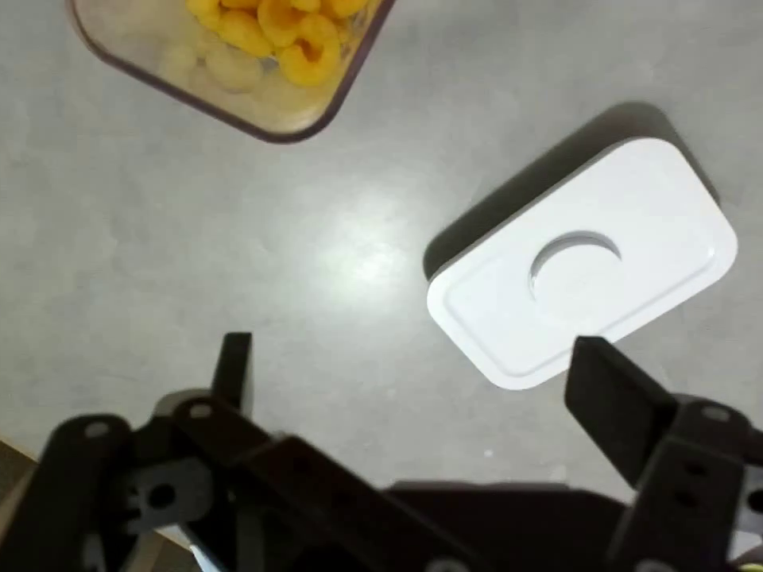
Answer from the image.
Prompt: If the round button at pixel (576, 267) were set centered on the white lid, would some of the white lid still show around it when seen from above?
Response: Yes

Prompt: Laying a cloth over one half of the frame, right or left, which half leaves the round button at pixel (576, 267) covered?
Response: Right

